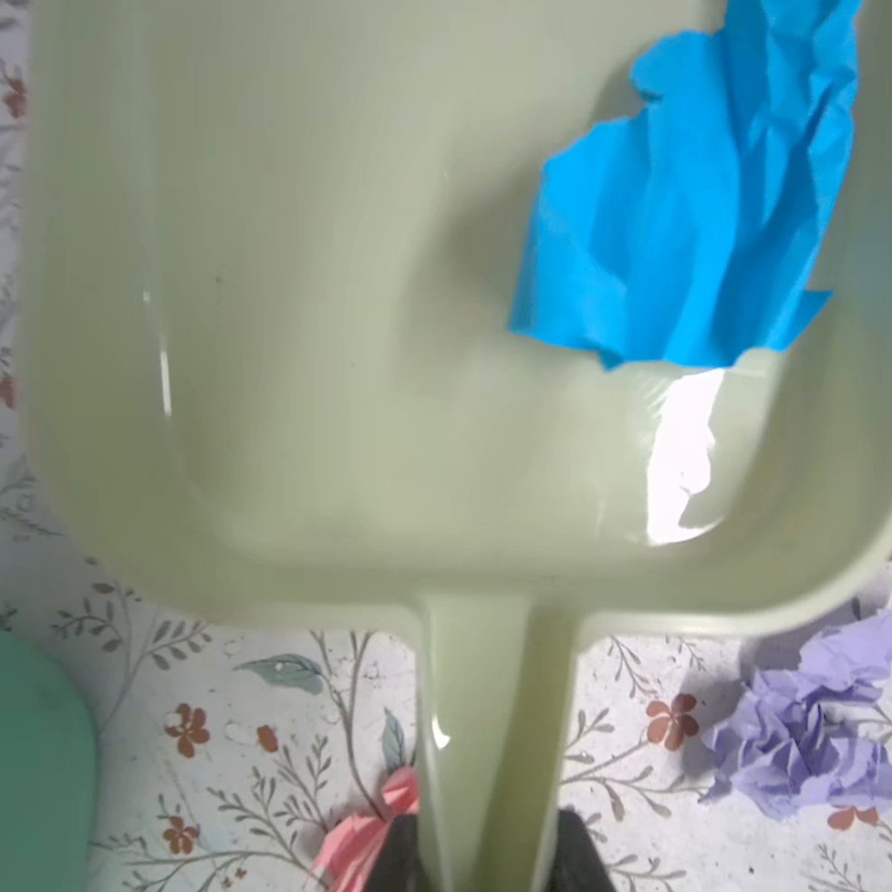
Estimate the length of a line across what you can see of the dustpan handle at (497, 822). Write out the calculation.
Real size ≈ 1.7 cm
Opposite edges: (422, 820), (554, 824)
Apparent size = √((554 - 422)² + (824 - 820)²) = 132 px
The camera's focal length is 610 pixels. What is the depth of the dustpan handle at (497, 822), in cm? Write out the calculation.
Distance = focal length × real size / apparent size = 610 × 1.7 / 132 = 7.9 cm
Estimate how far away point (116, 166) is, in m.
0.09
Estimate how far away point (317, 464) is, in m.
0.10
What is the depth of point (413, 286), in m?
0.10
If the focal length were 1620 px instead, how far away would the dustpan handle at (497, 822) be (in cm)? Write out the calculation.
Distance = focal length × real size / apparent size = 1620 × 1.7 / 132 = 20.9 cm
